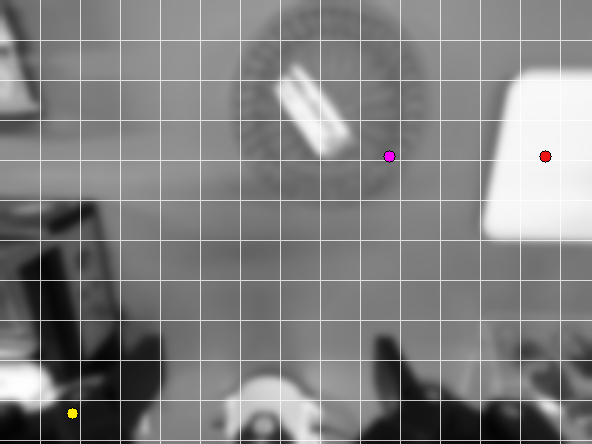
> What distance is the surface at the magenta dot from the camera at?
54.9 cm
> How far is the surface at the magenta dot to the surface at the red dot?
25.0 cm
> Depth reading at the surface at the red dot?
56.2 cm
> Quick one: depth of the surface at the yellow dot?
9.7 cm
